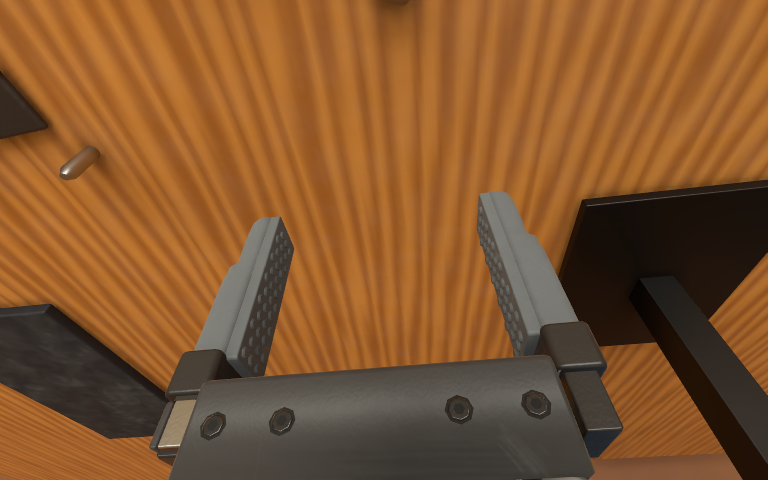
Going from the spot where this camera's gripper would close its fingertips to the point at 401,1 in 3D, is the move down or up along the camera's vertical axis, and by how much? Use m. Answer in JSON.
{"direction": "up", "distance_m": 0.186}

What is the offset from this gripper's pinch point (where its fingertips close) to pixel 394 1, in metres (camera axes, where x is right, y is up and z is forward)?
(0.010, 0.186, 0.159)

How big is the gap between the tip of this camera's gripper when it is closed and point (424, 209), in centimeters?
34.1

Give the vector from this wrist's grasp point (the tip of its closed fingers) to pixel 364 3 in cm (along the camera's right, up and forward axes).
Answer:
(-1.6, 19.7, 17.8)

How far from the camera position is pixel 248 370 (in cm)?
9.2

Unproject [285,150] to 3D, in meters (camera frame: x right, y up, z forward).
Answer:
(-0.111, 0.101, 0.404)

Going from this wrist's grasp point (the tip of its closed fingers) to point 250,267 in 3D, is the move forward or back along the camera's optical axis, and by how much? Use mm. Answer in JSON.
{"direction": "back", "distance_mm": 21}

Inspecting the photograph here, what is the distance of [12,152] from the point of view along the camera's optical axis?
0.401 meters

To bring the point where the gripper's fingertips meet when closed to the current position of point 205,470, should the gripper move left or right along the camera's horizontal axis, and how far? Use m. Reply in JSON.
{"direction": "left", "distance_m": 0.029}

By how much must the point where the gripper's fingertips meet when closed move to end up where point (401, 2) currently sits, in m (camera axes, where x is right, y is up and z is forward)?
(0.015, 0.186, 0.160)

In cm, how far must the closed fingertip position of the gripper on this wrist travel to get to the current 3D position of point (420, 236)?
37.2

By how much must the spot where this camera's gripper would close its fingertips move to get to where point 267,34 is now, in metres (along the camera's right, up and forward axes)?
(-0.104, 0.179, 0.193)

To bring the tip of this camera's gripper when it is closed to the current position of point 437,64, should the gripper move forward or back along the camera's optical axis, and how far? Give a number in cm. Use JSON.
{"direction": "forward", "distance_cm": 21.3}

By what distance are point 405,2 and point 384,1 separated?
1.7 cm

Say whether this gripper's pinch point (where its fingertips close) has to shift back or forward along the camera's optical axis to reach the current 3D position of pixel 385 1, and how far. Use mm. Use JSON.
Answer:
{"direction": "forward", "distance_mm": 161}

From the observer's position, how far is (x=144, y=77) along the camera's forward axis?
0.347 m

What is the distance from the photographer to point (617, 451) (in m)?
1.178

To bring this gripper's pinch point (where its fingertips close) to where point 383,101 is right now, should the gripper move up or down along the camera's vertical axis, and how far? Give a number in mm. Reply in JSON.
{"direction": "up", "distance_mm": 135}
